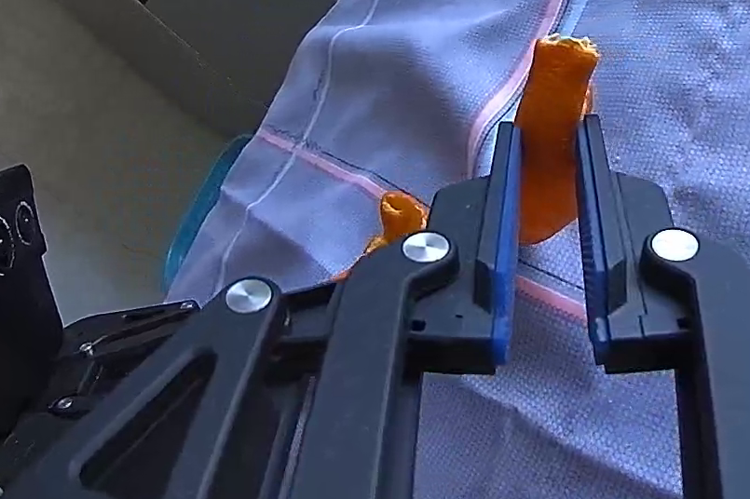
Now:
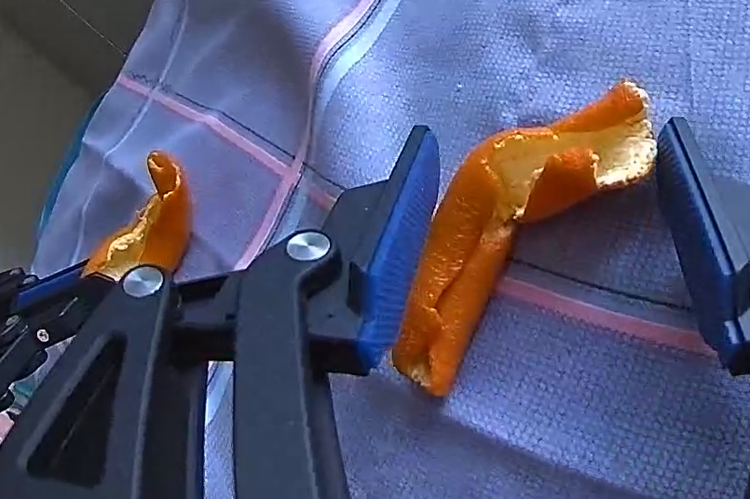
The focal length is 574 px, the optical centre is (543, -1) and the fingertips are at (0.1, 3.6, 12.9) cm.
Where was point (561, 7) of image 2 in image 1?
[713, 82]
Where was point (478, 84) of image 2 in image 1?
[635, 156]
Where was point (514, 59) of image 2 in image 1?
[670, 132]
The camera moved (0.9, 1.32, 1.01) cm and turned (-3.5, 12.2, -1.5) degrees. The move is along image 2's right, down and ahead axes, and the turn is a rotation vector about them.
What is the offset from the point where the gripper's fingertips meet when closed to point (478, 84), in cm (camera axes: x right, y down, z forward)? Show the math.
Match in image 1: (635, 156)
Lens distortion: too large to triangulate
Depth by eye ≈ 16.1 cm
Right of the camera = (x − centre x) × depth ÷ focal length = (478 − 543) × 16.1 ÷ 574 = -1.8 cm
Down from the camera = (y − centre y) × depth ÷ focal length = (84 − (-1)) × 16.1 ÷ 574 = 2.4 cm
From the fingertips = (right, down, depth) − fingertips = (-1.8, 2.4, 16.1) − (0.1, 3.6, 12.9) = (-1.9, -1.2, 3.2) cm
Is that point where the fingertips would close? no
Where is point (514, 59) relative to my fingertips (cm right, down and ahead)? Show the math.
Match in image 1: (670, 132)
Lens distortion: too large to triangulate
Depth by eye ≈ 16.1 cm
Right of the camera = (x − centre x) × depth ÷ focal length = (514 − 543) × 16.1 ÷ 574 = -0.8 cm
Down from the camera = (y − centre y) × depth ÷ focal length = (59 − (-1)) × 16.1 ÷ 574 = 1.7 cm
From the fingertips = (right, down, depth) − fingertips = (-0.8, 1.7, 16.1) − (0.1, 3.6, 12.9) = (-0.9, -1.9, 3.2) cm
Is that point where the fingertips would close? no
